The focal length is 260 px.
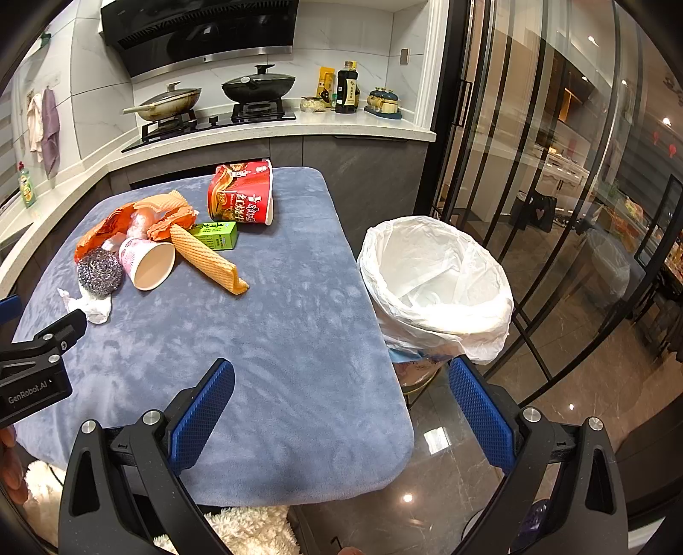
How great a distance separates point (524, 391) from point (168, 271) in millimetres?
1262

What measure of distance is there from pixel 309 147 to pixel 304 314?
0.770 m

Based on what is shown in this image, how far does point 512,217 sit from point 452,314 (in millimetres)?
551

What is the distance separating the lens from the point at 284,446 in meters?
0.200

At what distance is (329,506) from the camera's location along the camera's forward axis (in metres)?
0.674

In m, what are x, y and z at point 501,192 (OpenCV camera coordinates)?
(0.502, -0.299, 0.693)

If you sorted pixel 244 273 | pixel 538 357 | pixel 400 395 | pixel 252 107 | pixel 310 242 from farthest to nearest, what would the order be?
pixel 252 107 > pixel 538 357 > pixel 310 242 > pixel 244 273 > pixel 400 395

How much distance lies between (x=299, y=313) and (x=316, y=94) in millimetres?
1321

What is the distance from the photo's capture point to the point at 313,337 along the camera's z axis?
286 millimetres

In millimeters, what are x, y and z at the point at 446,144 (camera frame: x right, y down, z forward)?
(439, -608, 946)

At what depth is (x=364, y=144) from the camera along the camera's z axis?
2.915ft

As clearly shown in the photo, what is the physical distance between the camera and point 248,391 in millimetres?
232

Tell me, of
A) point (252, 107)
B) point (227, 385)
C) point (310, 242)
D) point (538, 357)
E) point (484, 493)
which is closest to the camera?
point (227, 385)

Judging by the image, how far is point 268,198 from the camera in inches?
14.57

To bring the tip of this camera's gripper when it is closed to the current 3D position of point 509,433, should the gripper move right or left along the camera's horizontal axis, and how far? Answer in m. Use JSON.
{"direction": "right", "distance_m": 0.048}

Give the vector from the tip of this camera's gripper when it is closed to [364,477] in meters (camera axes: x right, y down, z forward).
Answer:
(0.018, 0.129, 0.058)

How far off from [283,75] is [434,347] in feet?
3.737

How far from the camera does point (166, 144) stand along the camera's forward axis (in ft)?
2.216

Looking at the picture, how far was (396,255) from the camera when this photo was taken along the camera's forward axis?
50.3cm

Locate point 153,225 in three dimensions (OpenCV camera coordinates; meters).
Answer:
(-0.301, -0.098, 0.332)

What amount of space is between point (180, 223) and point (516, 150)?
84.9cm

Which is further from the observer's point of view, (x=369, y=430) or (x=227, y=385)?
(x=369, y=430)

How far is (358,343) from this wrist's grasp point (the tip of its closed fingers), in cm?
16.1

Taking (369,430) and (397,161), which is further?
(397,161)

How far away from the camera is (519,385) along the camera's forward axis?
0.897 m

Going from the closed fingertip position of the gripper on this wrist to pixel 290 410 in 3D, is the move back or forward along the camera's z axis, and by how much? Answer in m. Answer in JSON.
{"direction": "forward", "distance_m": 0.096}
